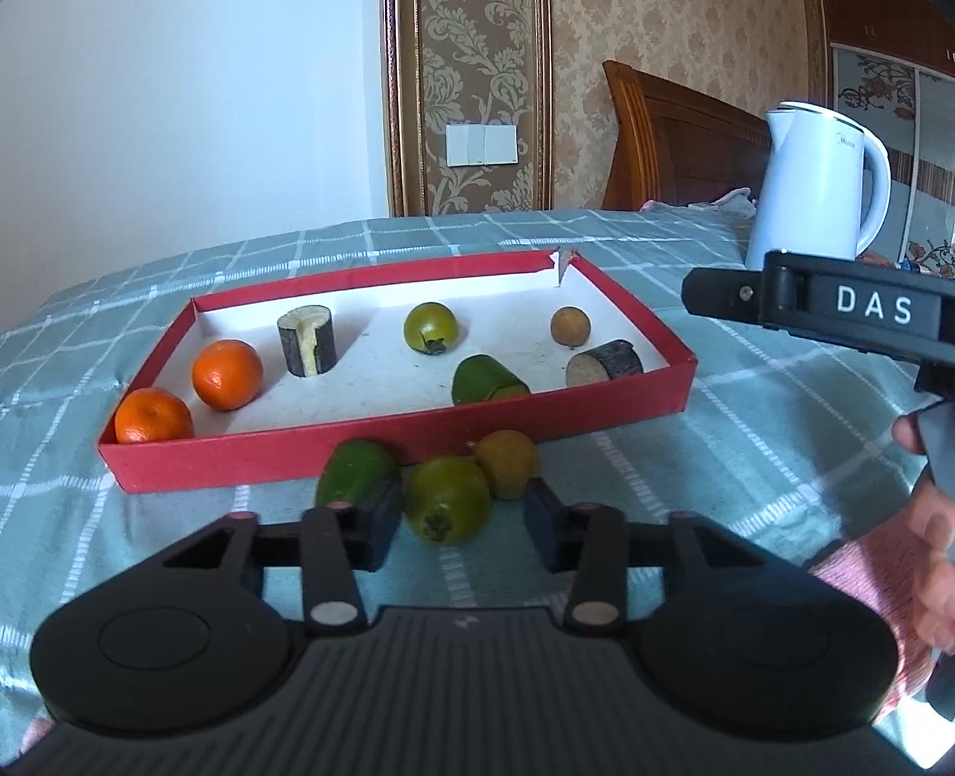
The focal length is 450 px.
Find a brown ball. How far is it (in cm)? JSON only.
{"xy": [570, 326], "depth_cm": 27.8}
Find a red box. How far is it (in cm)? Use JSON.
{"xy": [423, 432], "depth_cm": 18.6}
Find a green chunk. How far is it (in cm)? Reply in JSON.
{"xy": [486, 382], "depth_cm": 20.7}
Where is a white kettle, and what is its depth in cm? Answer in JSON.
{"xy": [818, 185], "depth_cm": 33.8}
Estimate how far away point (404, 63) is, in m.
0.665
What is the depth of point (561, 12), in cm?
79.9
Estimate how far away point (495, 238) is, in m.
0.519
